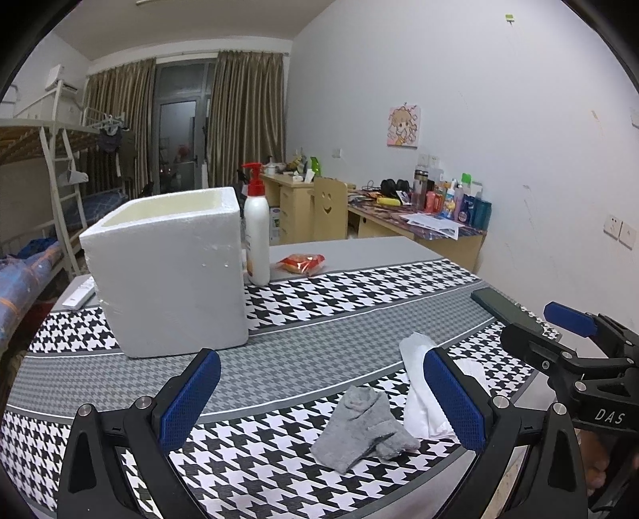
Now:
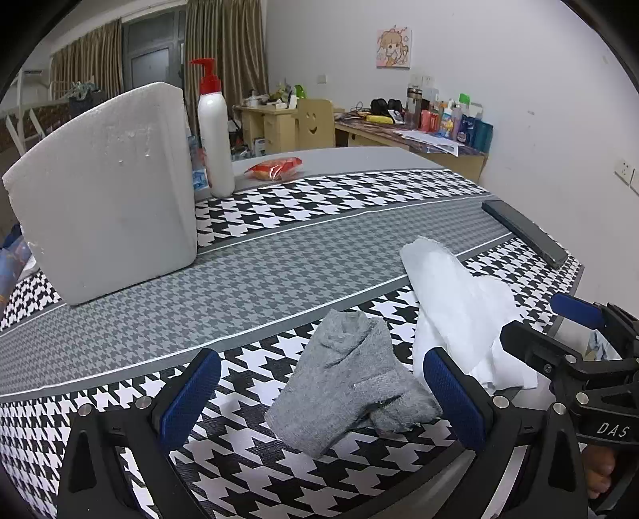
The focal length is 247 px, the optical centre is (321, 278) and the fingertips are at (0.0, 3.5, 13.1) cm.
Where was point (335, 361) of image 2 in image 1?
[355, 417]
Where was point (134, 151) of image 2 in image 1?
[215, 259]
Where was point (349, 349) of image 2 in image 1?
[364, 409]
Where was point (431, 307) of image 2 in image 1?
[418, 384]
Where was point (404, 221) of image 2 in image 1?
[404, 317]
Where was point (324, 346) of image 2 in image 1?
[348, 408]
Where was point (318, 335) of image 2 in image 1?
[344, 401]
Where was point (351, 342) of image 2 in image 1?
[366, 405]
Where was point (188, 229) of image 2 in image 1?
[246, 319]
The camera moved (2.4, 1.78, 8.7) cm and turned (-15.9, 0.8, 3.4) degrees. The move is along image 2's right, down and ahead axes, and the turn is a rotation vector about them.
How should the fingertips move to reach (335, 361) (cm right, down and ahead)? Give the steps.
Same point in image 1: (355, 417)
Lens distortion: too large to triangulate
Depth ≈ 12.1 cm
Right of the camera ≈ 0.7 cm
Down from the camera ≈ 4.3 cm
Offset = (right, down, depth) - fingertips = (0.7, 4.3, 12.1) - (0.0, 3.5, 13.1) = (0.7, 0.8, -1.0) cm
Between the fingers? yes
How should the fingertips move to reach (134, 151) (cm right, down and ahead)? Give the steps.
Same point in image 1: (215, 259)
Lens distortion: too large to triangulate
Depth ≈ 11.5 cm
Right of the camera ≈ -12.8 cm
Down from the camera ≈ -8.7 cm
Offset = (right, down, depth) - fingertips = (-12.8, -8.7, 11.5) - (0.0, 3.5, 13.1) = (-12.8, -12.2, -1.6) cm
Between the fingers? no
